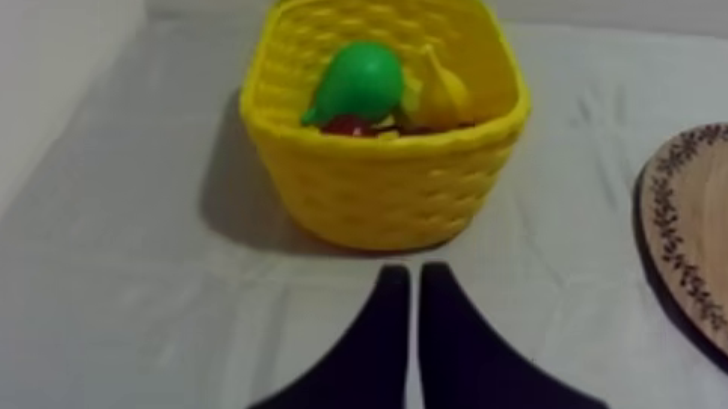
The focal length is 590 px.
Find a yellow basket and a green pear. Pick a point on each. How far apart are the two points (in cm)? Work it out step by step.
Yellow basket: pixel (377, 189), depth: about 34.8 cm
Green pear: pixel (359, 83), depth: about 46.6 cm
Offset across the image: about 7.6 cm
Depth offset = 46.6 - 34.8 = 11.8 cm
Total distance = sqrt(offset across the image^2 + depth offset^2) = sqrt(7.6^2 + 11.8^2) = 14.0 cm
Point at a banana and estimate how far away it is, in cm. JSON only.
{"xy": [440, 91], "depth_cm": 47.3}
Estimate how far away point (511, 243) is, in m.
0.405
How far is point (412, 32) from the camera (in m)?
0.522
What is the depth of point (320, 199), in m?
0.364
